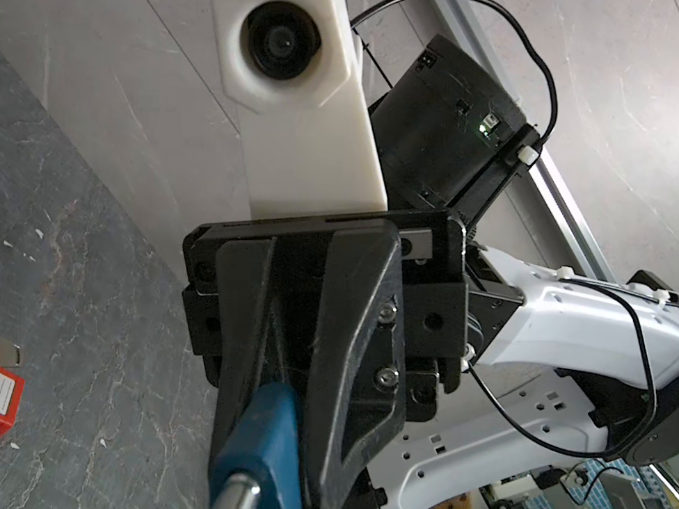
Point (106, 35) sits 603 mm from the camera.
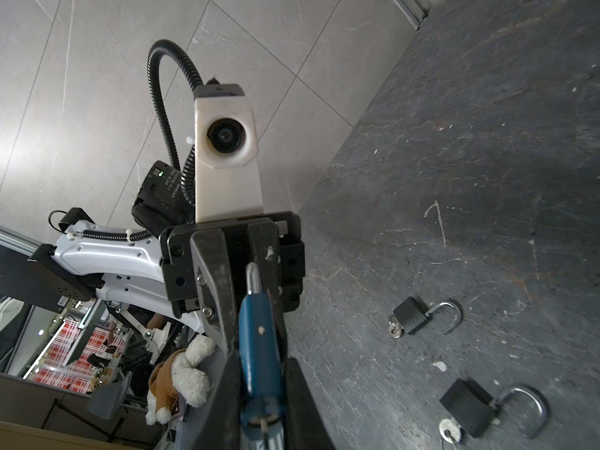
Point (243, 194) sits 163 mm from the camera.
